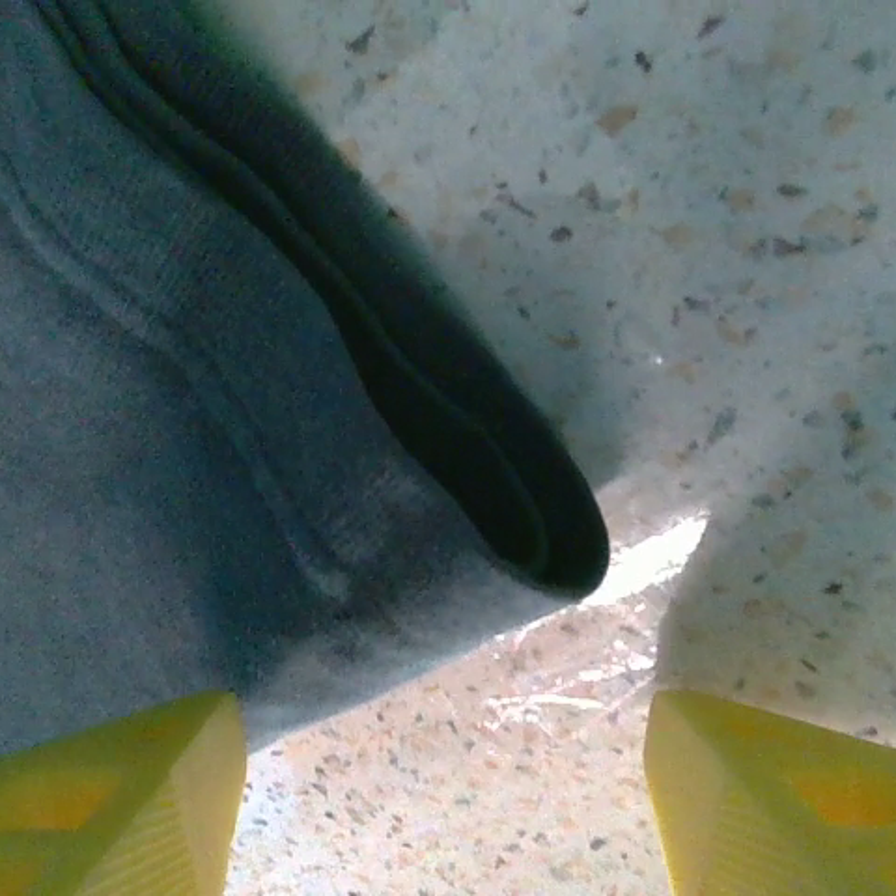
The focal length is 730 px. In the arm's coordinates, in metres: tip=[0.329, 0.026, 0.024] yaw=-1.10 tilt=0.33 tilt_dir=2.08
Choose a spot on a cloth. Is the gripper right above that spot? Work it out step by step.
Cloth: at (77, 374)
Going straight down, the gripper lands at: (474, 651)
Offset right in the picture ≈ -0.054 m
Offset up in the picture ≈ 0.040 m
Picture right, in the arm's axes = (cos(yaw), sin(yaw)) = (cos(-1.10), sin(-1.10)) = (0.454, -0.891)
Picture up, in the arm's axes = (-sin(yaw), cos(yaw)) = (0.891, 0.454)
Move = offset right × picture right + offset up × picture up = -0.054 × (0.454, -0.891) + 0.040 × (0.891, 0.454) = (0.011, 0.066) m
New position = tip + move = (0.329, 0.026) + (0.011, 0.066) = (0.340, 0.092) m
Distance to move = √(0.011² + 0.066²) = 0.067 m
Lined up (within 0.02 m)? 0.067 ≥ 0.02, so no
